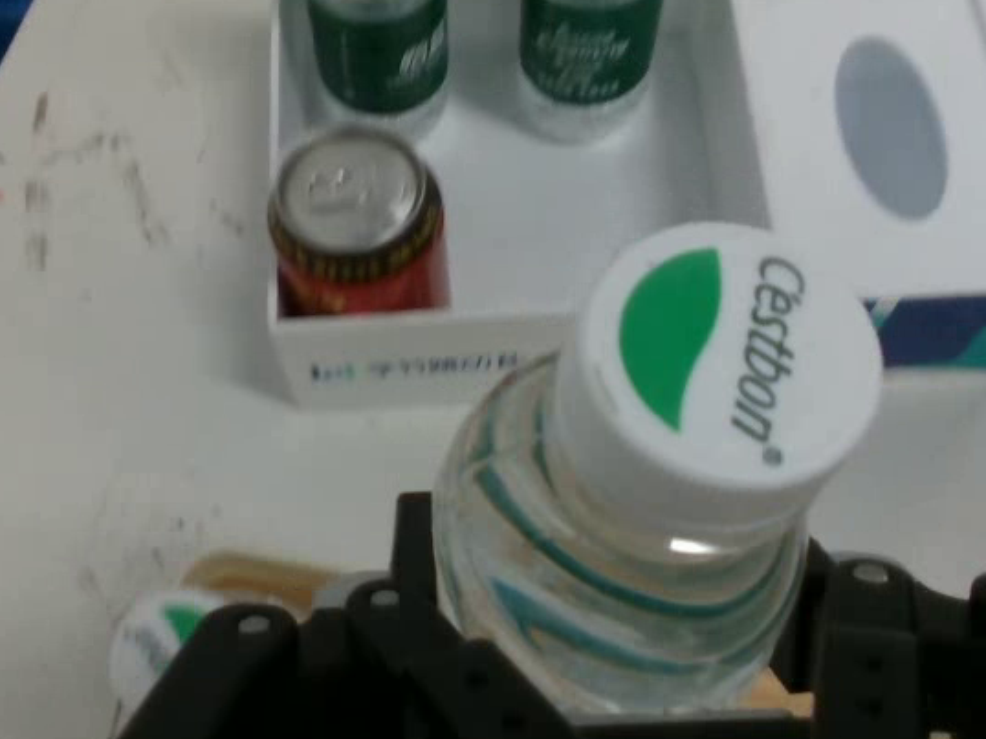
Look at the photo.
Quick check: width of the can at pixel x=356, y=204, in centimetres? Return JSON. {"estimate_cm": 6.2}
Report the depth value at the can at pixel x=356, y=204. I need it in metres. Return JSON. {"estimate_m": 0.388}
